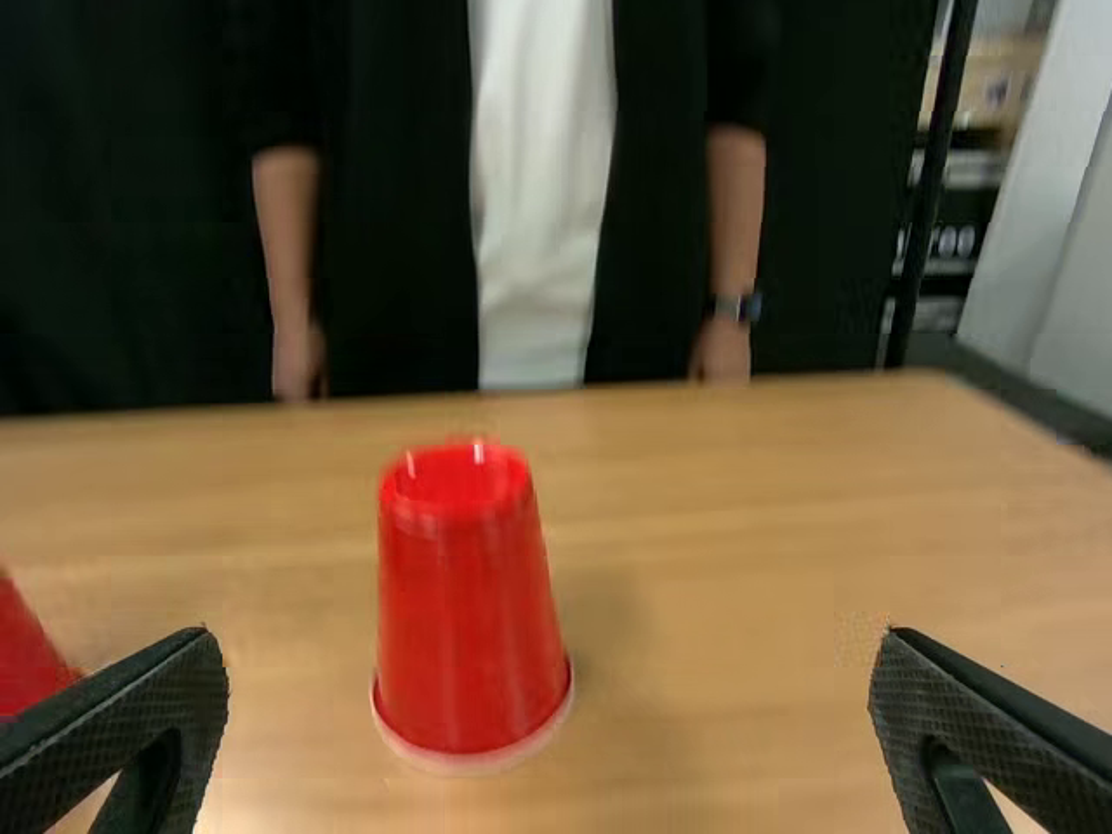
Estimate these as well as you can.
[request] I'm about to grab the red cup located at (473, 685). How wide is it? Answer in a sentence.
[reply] The estimated width of the red cup located at (473, 685) is 7.2 cm.
